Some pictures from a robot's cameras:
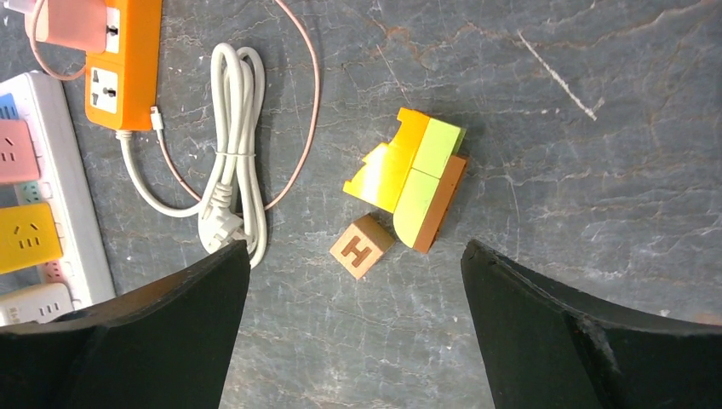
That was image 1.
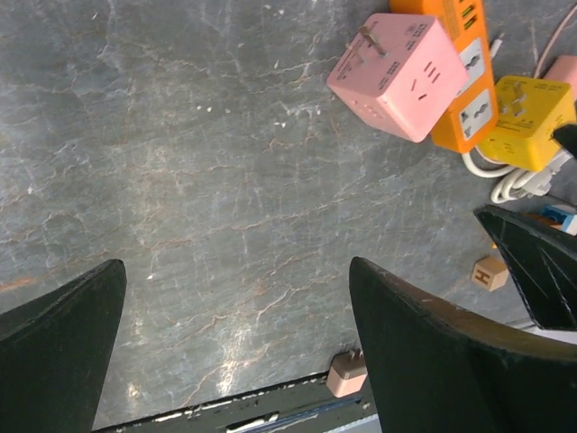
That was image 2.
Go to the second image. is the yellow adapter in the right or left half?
Right.
